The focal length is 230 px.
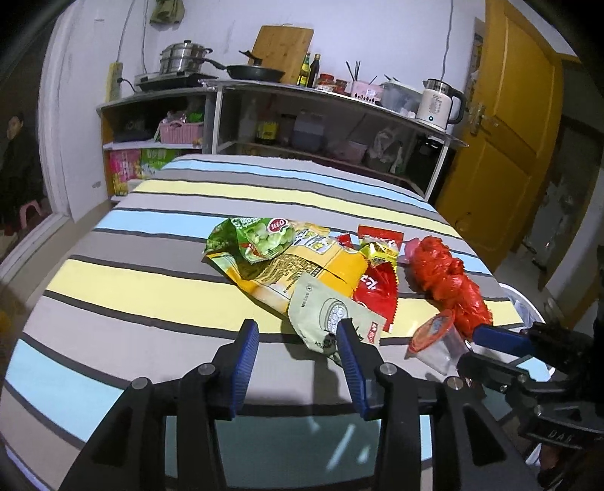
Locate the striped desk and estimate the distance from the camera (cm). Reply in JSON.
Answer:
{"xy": [159, 287], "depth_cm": 16.3}

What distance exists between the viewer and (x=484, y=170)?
2.845 ft

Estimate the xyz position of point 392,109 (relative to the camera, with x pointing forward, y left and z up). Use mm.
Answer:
(891, -457, 760)

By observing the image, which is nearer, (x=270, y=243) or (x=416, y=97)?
(x=270, y=243)

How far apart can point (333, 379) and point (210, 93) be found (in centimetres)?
103.7

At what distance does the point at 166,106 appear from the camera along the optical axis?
0.83 meters

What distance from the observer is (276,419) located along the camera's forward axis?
10.9cm

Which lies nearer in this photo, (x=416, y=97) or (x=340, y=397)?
(x=340, y=397)

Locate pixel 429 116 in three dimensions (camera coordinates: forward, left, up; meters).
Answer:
(0.714, -0.544, 0.619)

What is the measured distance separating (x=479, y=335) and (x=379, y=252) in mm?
128

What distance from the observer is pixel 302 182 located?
0.39 meters

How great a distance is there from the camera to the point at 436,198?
1.07 meters

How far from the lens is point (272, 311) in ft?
0.56

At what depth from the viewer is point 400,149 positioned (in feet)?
3.46

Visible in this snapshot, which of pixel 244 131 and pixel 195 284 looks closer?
pixel 195 284

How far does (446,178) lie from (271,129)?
0.95 m

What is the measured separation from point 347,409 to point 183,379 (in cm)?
10.0

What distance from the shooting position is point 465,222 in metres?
1.08
